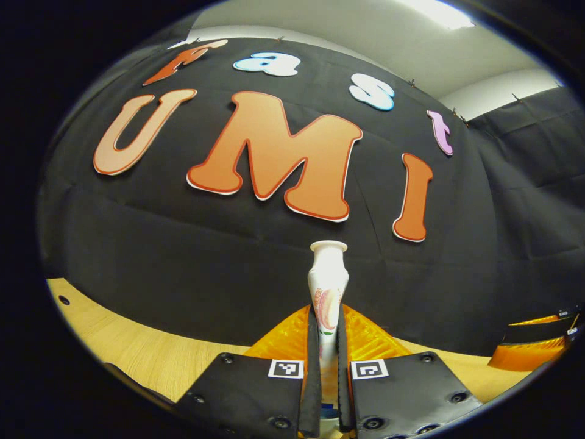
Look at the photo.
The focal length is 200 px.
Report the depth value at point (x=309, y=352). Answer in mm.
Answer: ~74 millimetres
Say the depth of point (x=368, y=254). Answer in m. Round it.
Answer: ~0.47 metres
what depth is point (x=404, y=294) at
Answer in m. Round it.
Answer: ~0.50 metres
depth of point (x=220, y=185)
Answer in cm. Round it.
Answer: ~39 centimetres
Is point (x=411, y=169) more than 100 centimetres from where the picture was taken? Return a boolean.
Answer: False
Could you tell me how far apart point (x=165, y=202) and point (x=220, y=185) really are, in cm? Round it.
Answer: ~13 centimetres
